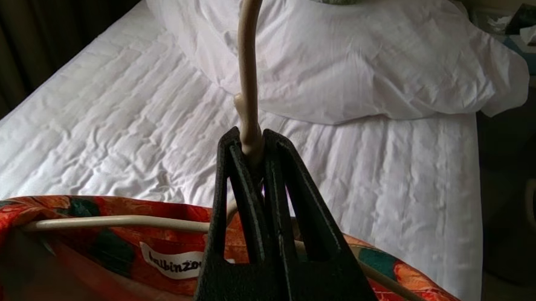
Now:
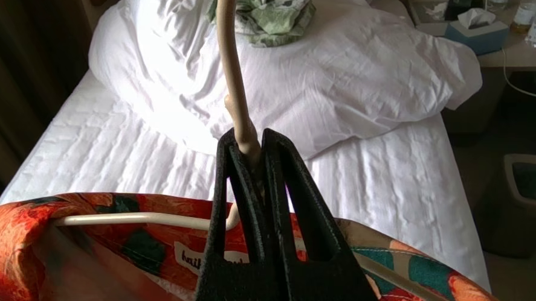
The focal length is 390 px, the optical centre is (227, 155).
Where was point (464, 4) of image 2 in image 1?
[530, 21]
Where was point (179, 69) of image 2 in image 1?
[232, 7]
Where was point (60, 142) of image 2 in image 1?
[100, 55]
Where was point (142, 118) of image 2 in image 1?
[184, 52]
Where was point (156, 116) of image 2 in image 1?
[198, 51]
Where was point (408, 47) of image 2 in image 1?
[462, 38]
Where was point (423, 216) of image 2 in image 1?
[434, 200]
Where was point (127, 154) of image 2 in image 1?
[161, 80]
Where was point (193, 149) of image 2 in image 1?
[225, 89]
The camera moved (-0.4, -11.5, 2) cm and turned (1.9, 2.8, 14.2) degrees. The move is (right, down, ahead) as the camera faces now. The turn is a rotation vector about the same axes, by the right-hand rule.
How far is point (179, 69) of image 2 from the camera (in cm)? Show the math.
Match in image 1: (232, 7)
Lens distortion: small
Corrected for the turn = (232, 7) rotated by (-1.9, -2.8, -14.2) degrees = (179, 27)
Parallax in y = 27 - 69 = -42 px
Pixels from centre = 27 - 155 = -128 px
Depth = (focal length × move down - pixels from centre × move ahead) / parallax = (390 × (-11.5) - (-128) × 2) / (-42) = (-4485 - (-256)) / (-42) = -4229 / (-42) = 100.7 cm
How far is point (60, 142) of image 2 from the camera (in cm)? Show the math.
Match in image 1: (100, 55)
Lens distortion: small
Corrected for the turn = (100, 55) rotated by (-1.9, -2.8, -14.2) degrees = (60, 104)
Parallax in y = 104 - 142 = -38 px
Pixels from centre = 104 - 155 = -51 px
Depth = (focal length × move down - pixels from centre × move ahead) / parallax = (390 × (-11.5) - (-51) × 2) / (-38) = (-4485 - (-102)) / (-38) = -4383 / (-38) = 115.3 cm
